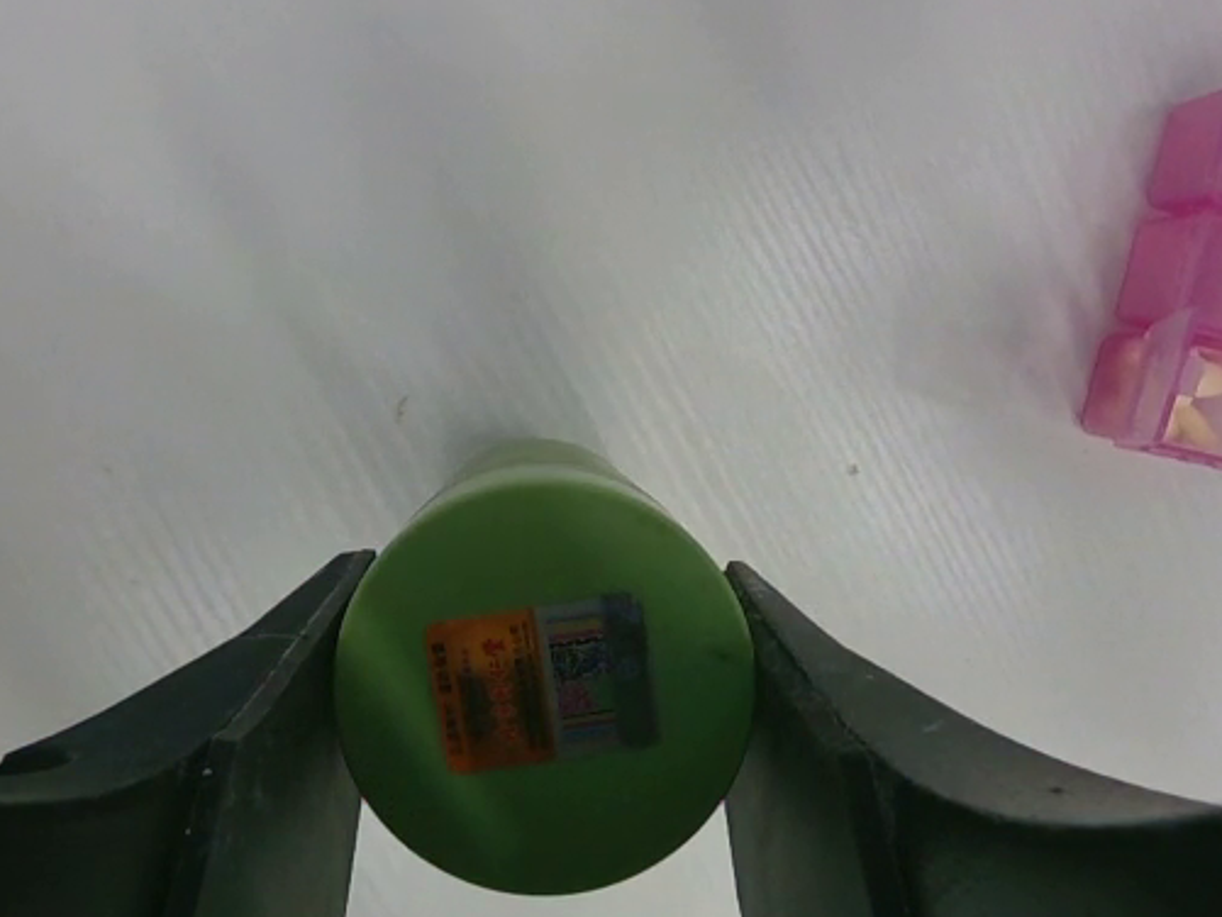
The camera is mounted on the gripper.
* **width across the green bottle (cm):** 4.8
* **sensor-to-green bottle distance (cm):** 10.8
